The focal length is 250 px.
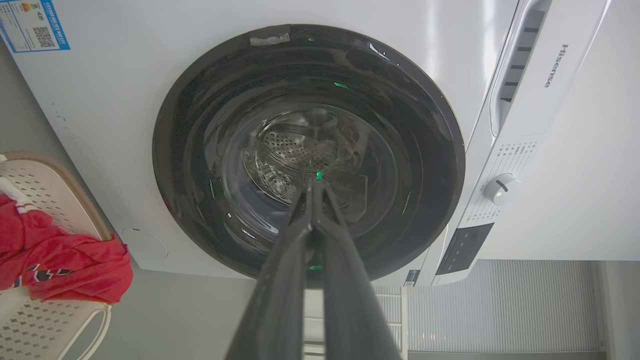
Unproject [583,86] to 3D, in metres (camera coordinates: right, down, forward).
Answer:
(0.416, -0.134, 0.365)

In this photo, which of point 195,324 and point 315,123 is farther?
point 195,324

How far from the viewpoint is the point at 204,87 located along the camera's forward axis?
1.081 ft

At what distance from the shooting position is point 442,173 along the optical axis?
15.18 inches

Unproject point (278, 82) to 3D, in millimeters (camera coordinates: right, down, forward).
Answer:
(-55, -119, 328)

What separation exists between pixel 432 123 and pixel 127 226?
64.6 centimetres

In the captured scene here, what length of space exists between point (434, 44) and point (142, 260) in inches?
29.83

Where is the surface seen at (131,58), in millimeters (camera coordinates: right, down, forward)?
(-276, -166, 349)

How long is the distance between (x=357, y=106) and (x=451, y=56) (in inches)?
5.45

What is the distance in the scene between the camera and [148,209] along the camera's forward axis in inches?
19.68

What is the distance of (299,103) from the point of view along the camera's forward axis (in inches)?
14.05

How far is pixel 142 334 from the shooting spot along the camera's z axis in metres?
0.647

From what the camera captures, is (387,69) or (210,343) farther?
(210,343)

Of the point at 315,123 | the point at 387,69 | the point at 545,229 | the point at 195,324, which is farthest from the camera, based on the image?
the point at 195,324

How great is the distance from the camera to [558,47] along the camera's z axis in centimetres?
31.3

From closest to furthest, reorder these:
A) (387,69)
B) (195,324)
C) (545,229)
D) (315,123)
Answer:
(387,69), (315,123), (545,229), (195,324)

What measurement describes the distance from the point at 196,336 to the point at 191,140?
0.895 metres

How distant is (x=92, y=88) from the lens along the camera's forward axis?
0.377 meters

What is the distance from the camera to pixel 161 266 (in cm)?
60.0

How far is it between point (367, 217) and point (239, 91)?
0.320 metres

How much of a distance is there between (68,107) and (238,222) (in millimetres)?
354

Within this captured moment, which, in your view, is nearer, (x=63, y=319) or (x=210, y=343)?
(x=63, y=319)

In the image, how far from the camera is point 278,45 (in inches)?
11.64
